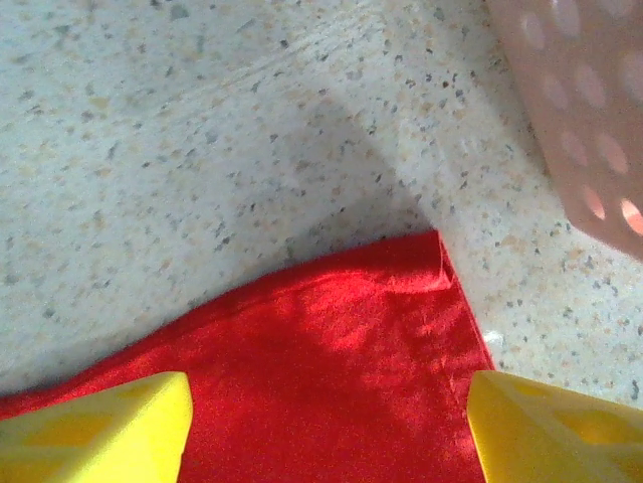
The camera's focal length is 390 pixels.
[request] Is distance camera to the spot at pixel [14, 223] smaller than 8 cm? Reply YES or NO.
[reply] NO
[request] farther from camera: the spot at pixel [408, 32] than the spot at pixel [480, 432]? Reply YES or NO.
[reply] YES
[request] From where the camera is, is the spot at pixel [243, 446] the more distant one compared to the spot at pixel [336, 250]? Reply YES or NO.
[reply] YES
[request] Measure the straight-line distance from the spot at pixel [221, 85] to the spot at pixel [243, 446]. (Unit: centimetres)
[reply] 13.1 cm
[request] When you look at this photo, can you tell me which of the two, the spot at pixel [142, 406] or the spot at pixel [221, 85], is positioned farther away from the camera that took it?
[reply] the spot at pixel [221, 85]
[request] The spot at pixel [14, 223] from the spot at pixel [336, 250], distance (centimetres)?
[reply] 11.1 cm
